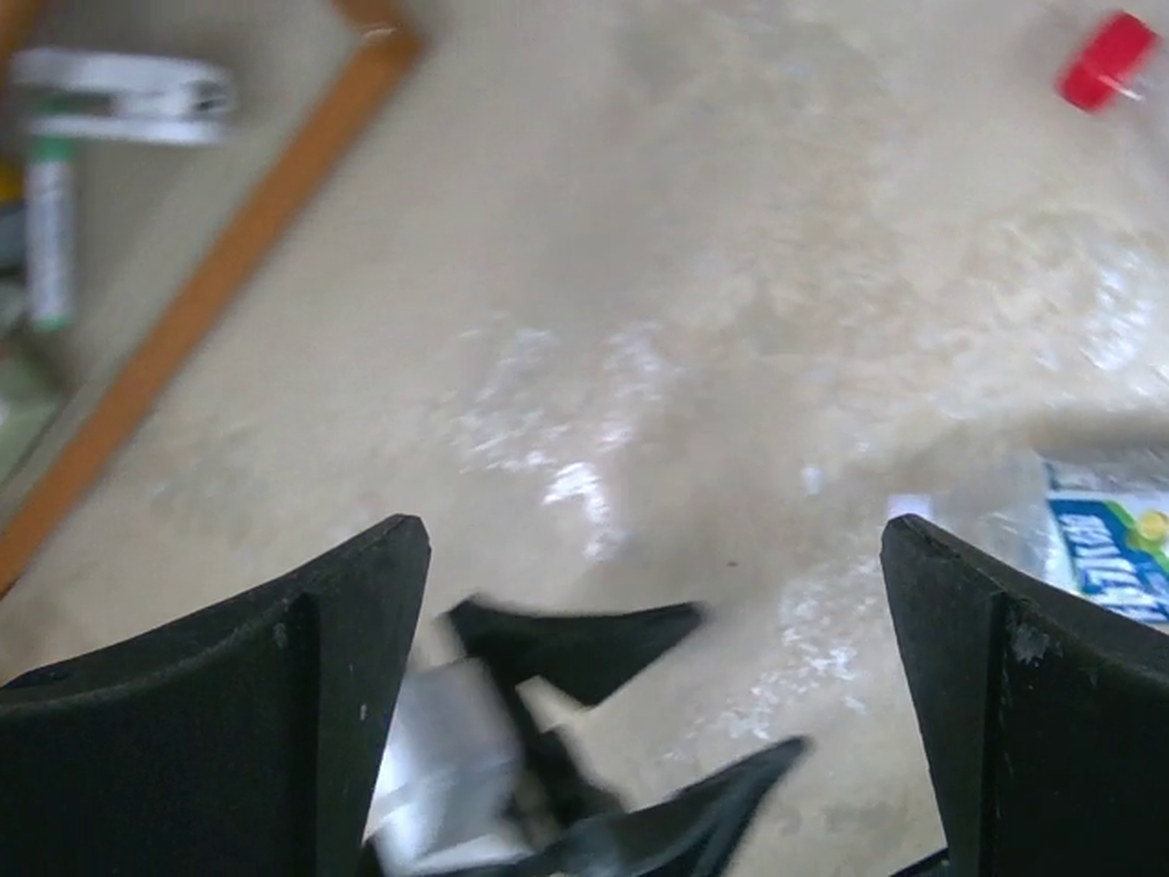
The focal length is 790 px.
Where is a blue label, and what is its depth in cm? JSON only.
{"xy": [1127, 576], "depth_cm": 30.2}
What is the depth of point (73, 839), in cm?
6.0
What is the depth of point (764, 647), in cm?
41.9
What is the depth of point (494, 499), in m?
0.435
